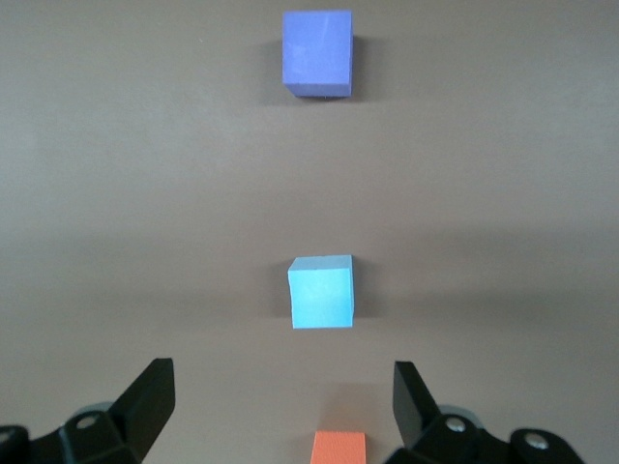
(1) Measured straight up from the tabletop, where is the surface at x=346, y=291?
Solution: roughly 2.5 inches
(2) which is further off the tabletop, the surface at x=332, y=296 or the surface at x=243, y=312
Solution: the surface at x=332, y=296
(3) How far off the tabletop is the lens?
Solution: roughly 16.0 inches
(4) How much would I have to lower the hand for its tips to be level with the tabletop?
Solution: roughly 10.1 inches
